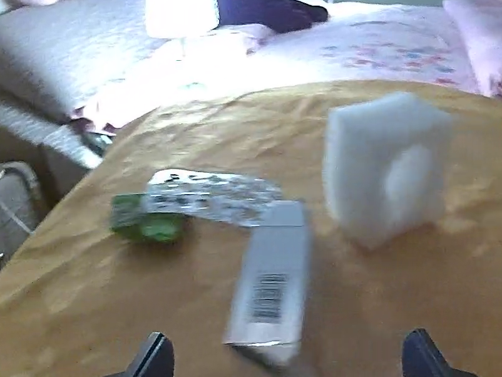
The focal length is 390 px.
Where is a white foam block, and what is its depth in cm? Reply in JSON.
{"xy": [387, 147], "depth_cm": 18.7}
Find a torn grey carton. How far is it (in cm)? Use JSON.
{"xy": [272, 289], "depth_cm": 17.1}
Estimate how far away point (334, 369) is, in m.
0.173
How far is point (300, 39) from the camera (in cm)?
128.7
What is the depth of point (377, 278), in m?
0.212
